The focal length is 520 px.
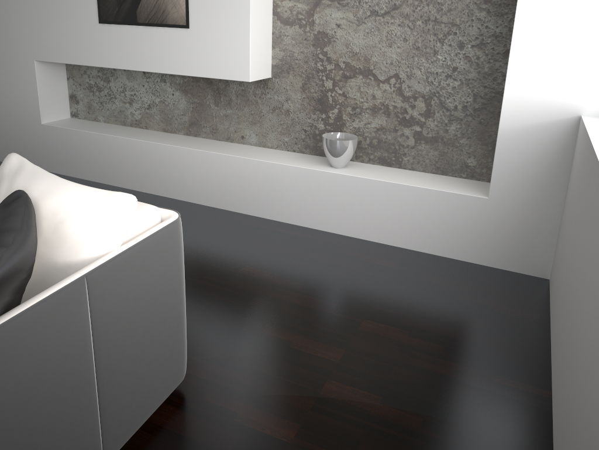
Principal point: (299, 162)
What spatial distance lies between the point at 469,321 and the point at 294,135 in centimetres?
164

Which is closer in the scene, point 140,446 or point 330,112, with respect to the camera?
point 140,446

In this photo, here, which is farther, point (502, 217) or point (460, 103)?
point (460, 103)

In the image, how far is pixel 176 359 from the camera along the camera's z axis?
1722 millimetres

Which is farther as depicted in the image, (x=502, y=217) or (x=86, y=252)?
(x=502, y=217)

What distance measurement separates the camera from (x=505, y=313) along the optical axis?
2.37m

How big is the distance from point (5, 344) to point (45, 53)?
10.6ft

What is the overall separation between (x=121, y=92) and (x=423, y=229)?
2484mm

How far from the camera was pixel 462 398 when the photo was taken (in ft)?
6.02

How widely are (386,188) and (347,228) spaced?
363 mm

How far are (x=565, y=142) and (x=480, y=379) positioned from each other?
4.05ft

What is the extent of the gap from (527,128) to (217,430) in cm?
195

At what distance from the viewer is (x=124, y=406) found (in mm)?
1490

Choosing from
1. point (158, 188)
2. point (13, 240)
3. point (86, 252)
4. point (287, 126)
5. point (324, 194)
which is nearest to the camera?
point (13, 240)

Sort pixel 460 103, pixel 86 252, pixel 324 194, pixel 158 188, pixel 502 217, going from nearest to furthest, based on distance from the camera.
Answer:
pixel 86 252, pixel 502 217, pixel 460 103, pixel 324 194, pixel 158 188

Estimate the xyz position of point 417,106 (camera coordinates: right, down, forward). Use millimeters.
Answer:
(698, -330, 3036)

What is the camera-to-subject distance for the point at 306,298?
2.44 meters

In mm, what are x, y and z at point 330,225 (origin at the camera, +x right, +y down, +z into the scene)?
(188, 381, 3158)

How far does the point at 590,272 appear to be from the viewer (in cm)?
148

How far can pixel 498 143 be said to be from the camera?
2.63 meters

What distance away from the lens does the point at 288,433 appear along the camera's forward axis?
1.66 metres

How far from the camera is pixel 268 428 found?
1.67m

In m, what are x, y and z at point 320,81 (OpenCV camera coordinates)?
(0.13, -0.51, 3.25)
